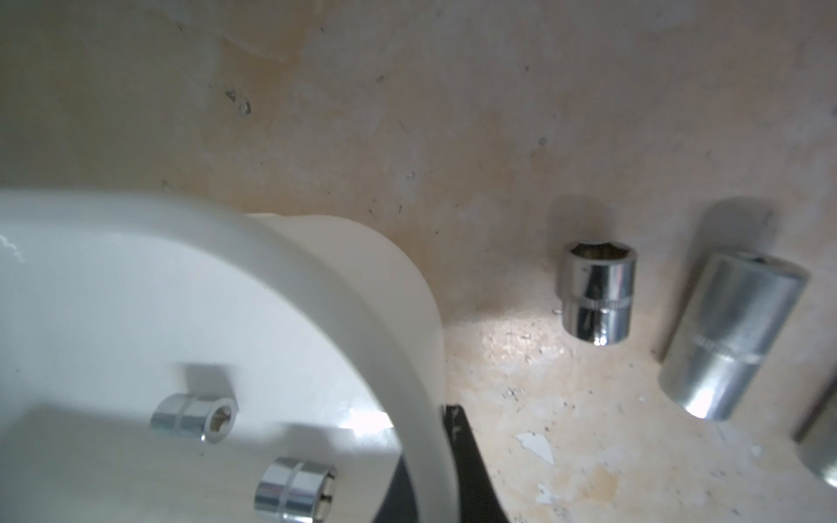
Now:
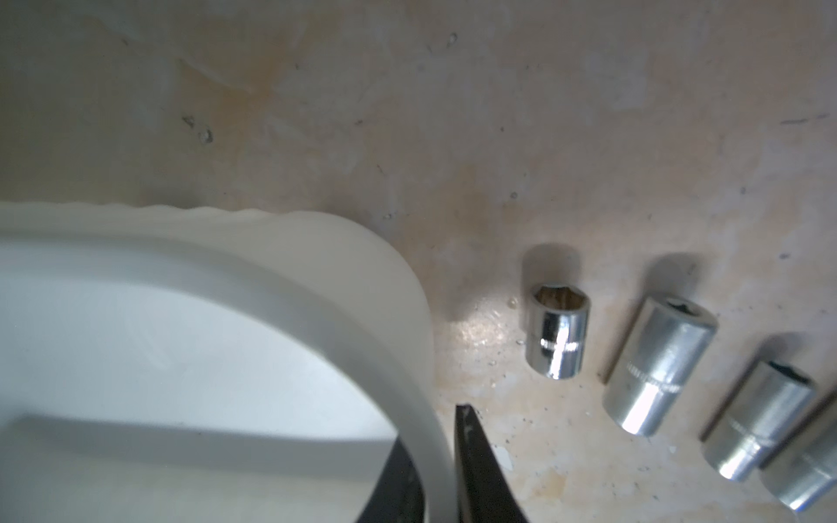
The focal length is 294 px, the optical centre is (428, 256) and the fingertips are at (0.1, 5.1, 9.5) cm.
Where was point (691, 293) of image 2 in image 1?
[769, 247]
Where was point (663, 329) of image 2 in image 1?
[734, 285]
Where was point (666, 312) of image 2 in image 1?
[737, 263]
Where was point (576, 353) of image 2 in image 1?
[624, 312]
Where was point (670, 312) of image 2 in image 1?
[742, 263]
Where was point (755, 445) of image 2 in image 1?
out of view
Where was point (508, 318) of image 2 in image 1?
[542, 284]
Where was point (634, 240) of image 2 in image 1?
[689, 184]
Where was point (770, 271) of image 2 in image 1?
out of view
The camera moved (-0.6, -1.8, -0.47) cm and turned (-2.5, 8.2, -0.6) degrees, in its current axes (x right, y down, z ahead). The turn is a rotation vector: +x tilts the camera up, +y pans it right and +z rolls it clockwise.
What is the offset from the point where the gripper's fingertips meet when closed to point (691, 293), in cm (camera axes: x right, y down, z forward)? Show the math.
Same point in image 1: (769, 247)
Lens distortion: small
Corrected for the turn = (769, 247) rotated by (2.5, -8.2, 0.6) degrees = (684, 239)
Shift in y = 239 − 293 = -54 px
Pixels from centre = 239 − 256 = -17 px
Depth = (focal length × move down − pixels from centre × move ahead) ÷ shift = (294 × (-1.8) − (-17) × (-0.47)) ÷ (-54) = (-529.2 − 7.99) ÷ (-54) = -537.19 ÷ (-54) = 9.9 cm
Right of the camera = (x − centre x) × depth ÷ focal length = (691 − 428) × 9.9 ÷ 294 = 8.9 cm
Down from the camera = (y − centre y) × depth ÷ focal length = (293 − 256) × 9.9 ÷ 294 = 1.2 cm
Offset = (right, down, depth) − fingertips = (8.9, 1.2, 9.9) − (0.1, 5.1, 9.5) = (8.8, -3.9, 0.4) cm
If I closed now, would that point be between the fingertips? no
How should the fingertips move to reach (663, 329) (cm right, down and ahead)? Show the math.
Same point in image 1: (734, 285)
Lens distortion: small
Corrected for the turn = (734, 285) rotated by (2.5, -8.2, 0.6) degrees = (656, 272)
Shift in y = 272 − 329 = -57 px
Pixels from centre = 272 − 256 = 16 px
Depth = (focal length × move down − pixels from centre × move ahead) ÷ shift = (294 × (-1.8) − 16 × (-0.47)) ÷ (-57) = (-529.2 − (-7.52)) ÷ (-57) = -521.68 ÷ (-57) = 9.2 cm
Right of the camera = (x − centre x) × depth ÷ focal length = (663 − 428) × 9.2 ÷ 294 = 7.4 cm
Down from the camera = (y − centre y) × depth ÷ focal length = (329 − 256) × 9.2 ÷ 294 = 2.3 cm
Offset = (right, down, depth) − fingertips = (7.4, 2.3, 9.2) − (0.1, 5.1, 9.5) = (7.3, -2.8, -0.3) cm
If I closed now, would that point be between the fingertips? no
